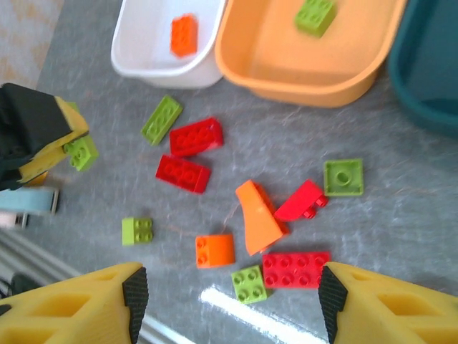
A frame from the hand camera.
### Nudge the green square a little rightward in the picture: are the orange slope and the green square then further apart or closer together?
Further apart.

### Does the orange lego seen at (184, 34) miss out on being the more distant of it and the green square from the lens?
No.

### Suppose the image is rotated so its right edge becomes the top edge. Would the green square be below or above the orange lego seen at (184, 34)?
Above.

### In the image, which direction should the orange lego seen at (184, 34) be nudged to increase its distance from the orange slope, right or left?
Left.

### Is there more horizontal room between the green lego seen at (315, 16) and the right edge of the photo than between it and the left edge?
No.

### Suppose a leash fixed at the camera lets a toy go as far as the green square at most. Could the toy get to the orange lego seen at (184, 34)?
No.

